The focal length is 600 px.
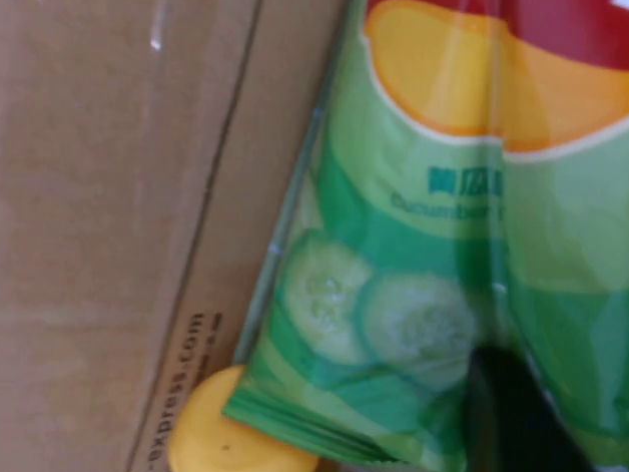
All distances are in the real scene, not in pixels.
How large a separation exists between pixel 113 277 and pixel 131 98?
51mm

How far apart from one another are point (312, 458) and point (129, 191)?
0.093 meters

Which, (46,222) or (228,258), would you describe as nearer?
(46,222)

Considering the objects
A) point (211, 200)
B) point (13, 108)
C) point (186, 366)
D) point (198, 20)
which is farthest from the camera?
point (186, 366)

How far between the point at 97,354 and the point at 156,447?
58 mm

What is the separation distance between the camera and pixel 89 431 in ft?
0.618

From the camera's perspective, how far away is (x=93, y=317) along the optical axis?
6.78 inches

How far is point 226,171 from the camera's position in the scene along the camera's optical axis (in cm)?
19.3

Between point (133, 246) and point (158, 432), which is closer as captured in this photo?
point (133, 246)

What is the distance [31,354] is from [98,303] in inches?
0.84

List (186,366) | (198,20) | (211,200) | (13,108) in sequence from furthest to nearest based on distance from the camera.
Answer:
(186,366) > (211,200) > (198,20) > (13,108)

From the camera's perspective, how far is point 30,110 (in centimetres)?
13.7

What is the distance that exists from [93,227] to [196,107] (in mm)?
44

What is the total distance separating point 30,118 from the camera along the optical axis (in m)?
0.138

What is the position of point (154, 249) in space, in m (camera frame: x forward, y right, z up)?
(0.180, -0.048, -0.004)

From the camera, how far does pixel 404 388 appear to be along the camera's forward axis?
0.139 meters

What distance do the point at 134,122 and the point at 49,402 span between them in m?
0.083

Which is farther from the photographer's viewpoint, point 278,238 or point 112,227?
point 278,238

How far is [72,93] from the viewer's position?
0.469 feet

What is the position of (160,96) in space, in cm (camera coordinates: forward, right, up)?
(16.2, -4.1, 3.7)

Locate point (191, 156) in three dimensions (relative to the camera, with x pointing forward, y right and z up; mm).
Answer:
(178, -36, 23)

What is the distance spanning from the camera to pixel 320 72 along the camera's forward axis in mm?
213

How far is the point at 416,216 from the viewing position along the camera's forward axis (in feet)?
0.418
